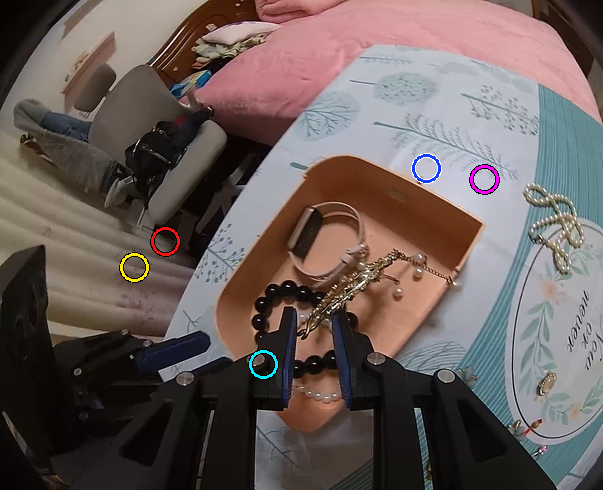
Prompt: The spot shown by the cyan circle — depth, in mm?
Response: 76

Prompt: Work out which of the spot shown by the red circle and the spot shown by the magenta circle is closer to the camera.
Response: spot shown by the magenta circle

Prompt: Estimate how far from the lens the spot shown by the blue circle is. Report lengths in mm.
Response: 183

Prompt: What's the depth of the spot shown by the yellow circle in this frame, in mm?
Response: 708

